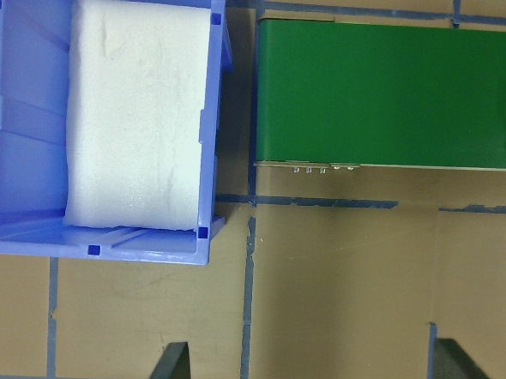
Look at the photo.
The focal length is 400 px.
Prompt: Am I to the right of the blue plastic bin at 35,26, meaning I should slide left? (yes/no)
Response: yes

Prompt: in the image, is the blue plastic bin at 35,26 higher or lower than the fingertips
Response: higher

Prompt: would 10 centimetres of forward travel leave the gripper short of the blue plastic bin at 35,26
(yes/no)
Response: yes

